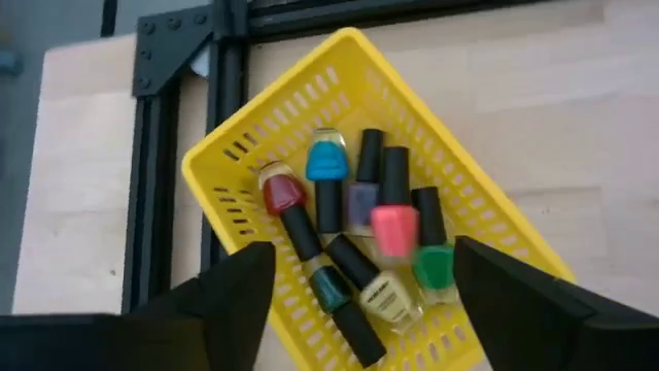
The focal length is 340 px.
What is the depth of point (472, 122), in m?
0.196
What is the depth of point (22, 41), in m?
1.515
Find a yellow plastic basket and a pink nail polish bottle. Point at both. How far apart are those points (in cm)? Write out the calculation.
Yellow plastic basket: pixel (247, 155), depth ≈ 18.9 cm
Pink nail polish bottle: pixel (393, 229), depth ≈ 17.3 cm
Offset in the image plane ≈ 8.9 cm
Depth offset = 18.9 − 17.3 = 1.6 cm
Straight-line distance = √(offset in the image plane² + depth offset²) = √(8.9² + 1.6²) = 9.0 cm
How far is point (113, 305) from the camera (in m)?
0.231
